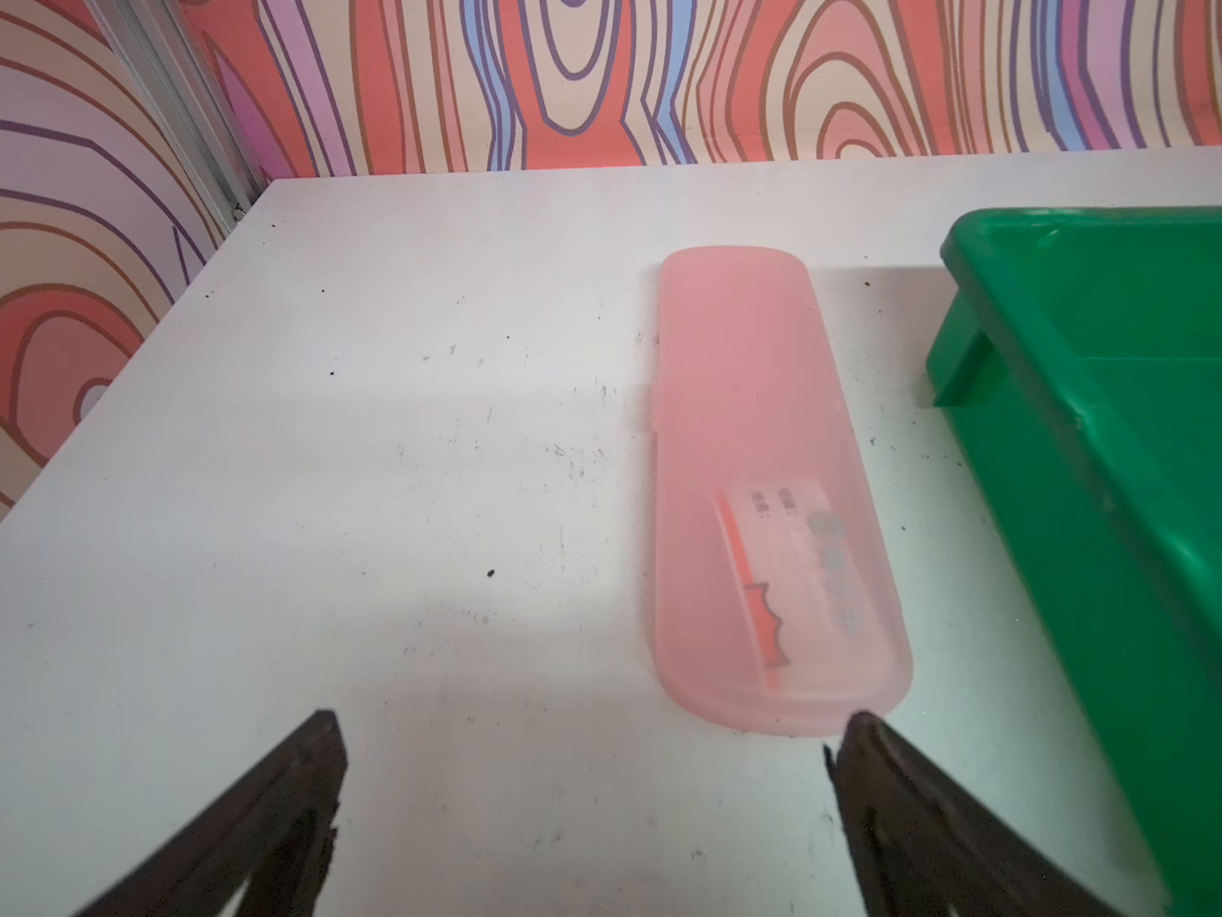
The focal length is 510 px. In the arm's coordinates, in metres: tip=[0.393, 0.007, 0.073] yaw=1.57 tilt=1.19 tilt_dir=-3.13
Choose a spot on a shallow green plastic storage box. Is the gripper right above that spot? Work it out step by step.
Shallow green plastic storage box: pixel (1183, 549)
Where the gripper would land: (597, 804)
Offset right in the picture ≈ 0.132 m
Offset up in the picture ≈ 0.034 m
Picture right, in the arm's axes = (cos(yaw), sin(yaw)) = (cos(1.57), sin(1.57)) = (0.001, 1.000)
Picture up, in the arm's axes = (-sin(yaw), cos(yaw)) = (-1.000, 0.001)
Move = offset right · picture right + offset up · picture up = 0.132 · (0.001, 1.000) + 0.034 · (-1.000, 0.001) = (-0.034, 0.132) m
Target = tip + move = (0.393, 0.007) + (-0.034, 0.132) = (0.359, 0.139) m
Length of the move = √((-0.034)² + 0.132²) = 0.136 m
Lined up (within 0.02 m)? 0.136 ≥ 0.02, so no
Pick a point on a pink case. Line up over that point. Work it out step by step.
Pink case: pixel (780, 647)
Where the gripper would land: (597, 804)
Offset right in the picture ≈ 0.055 m
Offset up in the picture ≈ 0.033 m
Picture right, in the arm's axes = (cos(yaw), sin(yaw)) = (cos(1.57), sin(1.57)) = (0.001, 1.000)
Picture up, in the arm's axes = (-sin(yaw), cos(yaw)) = (-1.000, 0.001)
Move = offset right · picture right + offset up · picture up = 0.055 · (0.001, 1.000) + 0.033 · (-1.000, 0.001) = (-0.033, 0.055) m
Target = tip + move = (0.393, 0.007) + (-0.033, 0.055) = (0.360, 0.062) m
Length of the move = √((-0.033)² + 0.055²) = 0.064 m
Lined up to begin with (within 0.02 m)? 0.064 ≥ 0.02, so no
